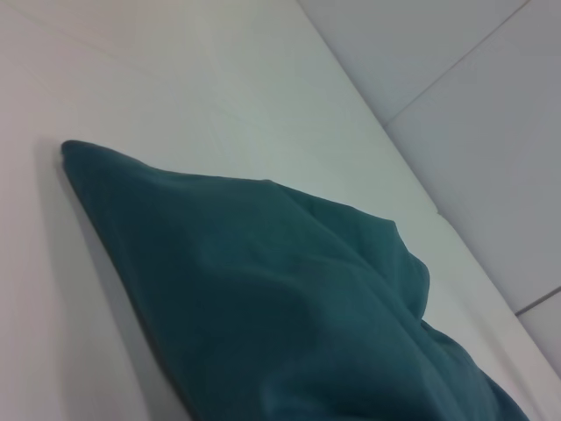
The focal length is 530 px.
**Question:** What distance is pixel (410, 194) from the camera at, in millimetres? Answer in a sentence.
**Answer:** That's 776 millimeters.

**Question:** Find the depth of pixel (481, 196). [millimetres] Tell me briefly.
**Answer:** Maybe 842 millimeters.

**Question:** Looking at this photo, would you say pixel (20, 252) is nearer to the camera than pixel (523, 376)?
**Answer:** yes

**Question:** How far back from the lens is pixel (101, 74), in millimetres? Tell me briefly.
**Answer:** 330 millimeters.

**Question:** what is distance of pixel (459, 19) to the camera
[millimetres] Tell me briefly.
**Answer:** Roughly 898 millimeters from the viewpoint.

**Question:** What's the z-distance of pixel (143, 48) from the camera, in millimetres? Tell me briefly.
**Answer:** Estimated at 400 millimeters.

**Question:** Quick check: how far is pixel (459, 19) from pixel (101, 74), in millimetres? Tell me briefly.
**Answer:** Just about 743 millimeters.

